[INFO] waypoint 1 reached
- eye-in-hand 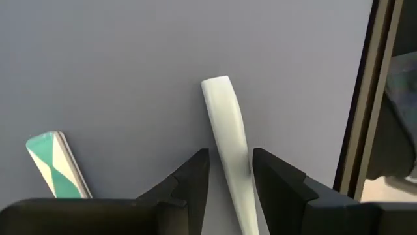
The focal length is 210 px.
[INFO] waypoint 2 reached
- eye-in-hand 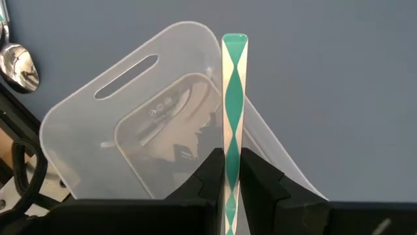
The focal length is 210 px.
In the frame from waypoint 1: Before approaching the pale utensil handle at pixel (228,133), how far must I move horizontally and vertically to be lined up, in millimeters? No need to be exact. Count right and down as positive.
[-2, -15]
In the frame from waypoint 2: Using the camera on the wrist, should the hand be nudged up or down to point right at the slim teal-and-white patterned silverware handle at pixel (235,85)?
up
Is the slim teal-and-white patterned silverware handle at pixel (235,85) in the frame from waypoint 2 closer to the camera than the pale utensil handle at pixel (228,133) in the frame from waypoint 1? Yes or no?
Yes.
